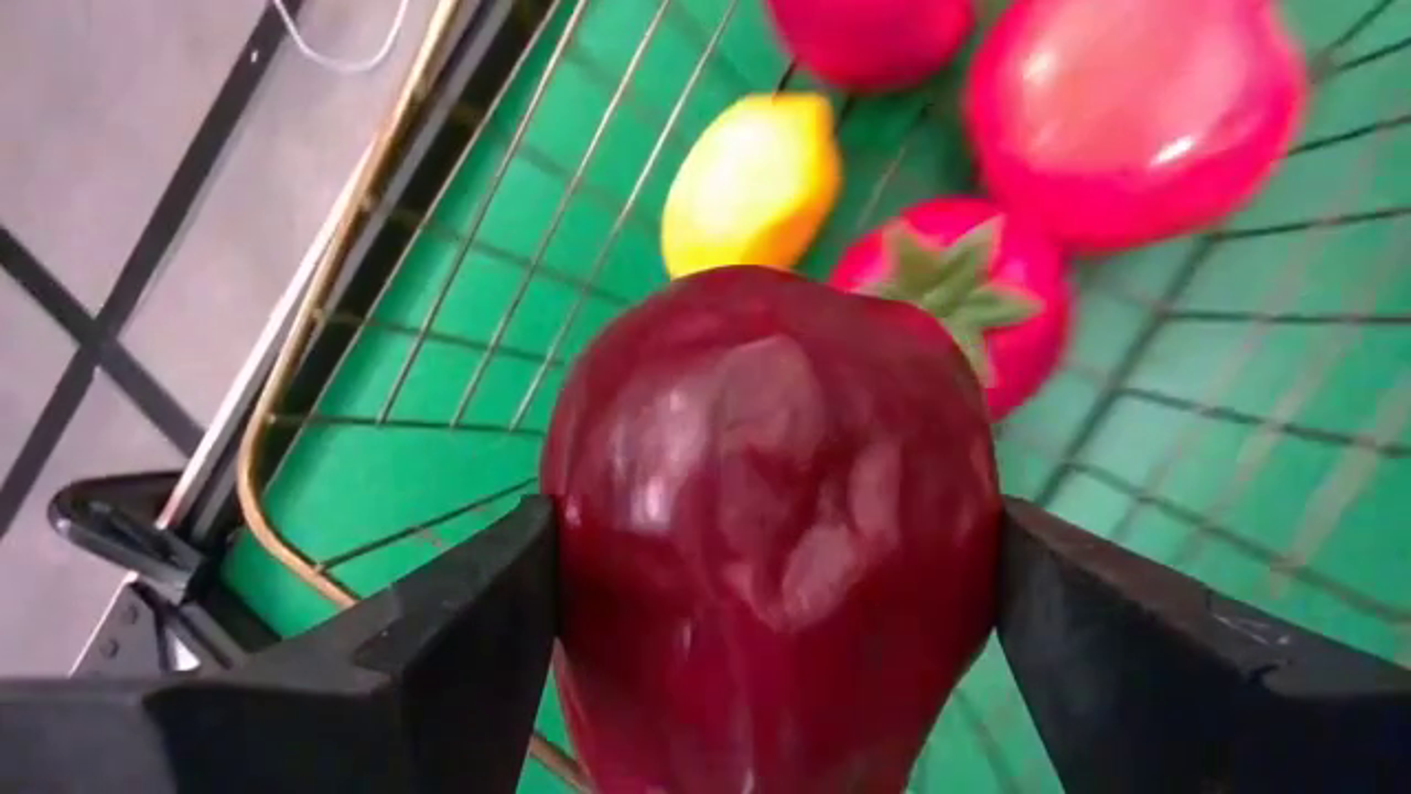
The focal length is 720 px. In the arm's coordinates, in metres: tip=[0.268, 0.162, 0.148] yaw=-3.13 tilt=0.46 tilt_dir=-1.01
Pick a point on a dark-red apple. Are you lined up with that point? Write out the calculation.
Dark-red apple: at (768, 519)
Spot straight below the gripper: (777, 528)
Error right in the picture: about 0.004 m
Error up in the picture: about 0.005 m
Picture right, in the arm's axes = (cos(yaw), sin(yaw)) = (cos(-3.13), sin(-3.13)) = (-1.000, -0.012)
Picture up, in the arm's axes = (-sin(yaw), cos(yaw)) = (0.012, -1.000)
Move = error right * picture right + error up * picture up = 0.004 * (-1.000, -0.012) + 0.005 * (0.012, -1.000) = (-0.004, -0.005) m
Target = tip + move = (0.268, 0.162) + (-0.004, -0.005) = (0.264, 0.157) m
Distance to move = sqrt((-0.004)^2 + (-0.005)^2) = 0.006 m
Lined up (within 0.02 m)? 0.006 < 0.02, so yes
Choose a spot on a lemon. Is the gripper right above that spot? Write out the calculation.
Lemon: at (752, 181)
Spot straight below the gripper: (777, 528)
Error right in the picture: about -0.023 m
Error up in the picture: about 0.090 m
Picture right, in the arm's axes = (cos(yaw), sin(yaw)) = (cos(-3.13), sin(-3.13)) = (-1.000, -0.012)
Picture up, in the arm's axes = (-sin(yaw), cos(yaw)) = (0.012, -1.000)
Move = error right * picture right + error up * picture up = -0.023 * (-1.000, -0.012) + 0.090 * (0.012, -1.000) = (0.024, -0.090) m
Target = tip + move = (0.268, 0.162) + (0.024, -0.090) = (0.292, 0.072) m
Distance to move = sqrt(0.024^2 + (-0.090)^2) = 0.093 m
Lined up (within 0.02 m)? 0.093 >= 0.02, so no
